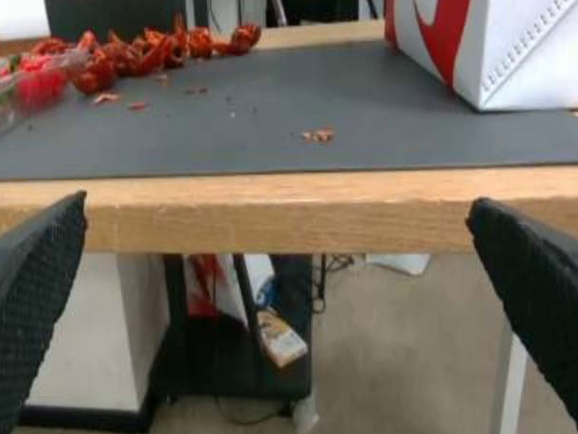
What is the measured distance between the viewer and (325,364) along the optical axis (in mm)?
1371

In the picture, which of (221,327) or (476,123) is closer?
(476,123)

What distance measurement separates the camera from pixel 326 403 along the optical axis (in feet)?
4.126

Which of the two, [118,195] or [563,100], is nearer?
[118,195]

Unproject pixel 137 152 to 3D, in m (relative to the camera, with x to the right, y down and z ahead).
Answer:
(-0.100, -0.032, 0.298)

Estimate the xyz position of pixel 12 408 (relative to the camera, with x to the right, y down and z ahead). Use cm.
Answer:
(-5.3, 2.8, 8.5)

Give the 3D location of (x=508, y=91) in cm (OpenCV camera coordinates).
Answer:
(13.9, -6.1, 31.0)

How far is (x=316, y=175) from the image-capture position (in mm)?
251

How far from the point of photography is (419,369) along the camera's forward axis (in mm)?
1350

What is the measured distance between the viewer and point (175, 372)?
124.8 cm

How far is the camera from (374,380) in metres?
1.325

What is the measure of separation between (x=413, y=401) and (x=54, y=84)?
1.097 m

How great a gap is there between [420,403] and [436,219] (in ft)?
3.705

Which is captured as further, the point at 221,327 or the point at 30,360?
the point at 221,327

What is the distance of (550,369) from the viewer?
10.1 cm

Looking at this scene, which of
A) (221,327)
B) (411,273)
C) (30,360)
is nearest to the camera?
(30,360)

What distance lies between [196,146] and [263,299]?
3.774 feet

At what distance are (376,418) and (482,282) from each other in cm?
64.8

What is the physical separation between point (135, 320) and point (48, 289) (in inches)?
44.38

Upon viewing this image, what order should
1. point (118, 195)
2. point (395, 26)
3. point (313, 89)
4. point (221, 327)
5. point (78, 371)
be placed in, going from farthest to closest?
point (221, 327) → point (78, 371) → point (395, 26) → point (313, 89) → point (118, 195)

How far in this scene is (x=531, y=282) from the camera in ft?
0.344

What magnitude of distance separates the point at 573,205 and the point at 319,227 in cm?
10.9

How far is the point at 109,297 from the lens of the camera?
108.6 centimetres
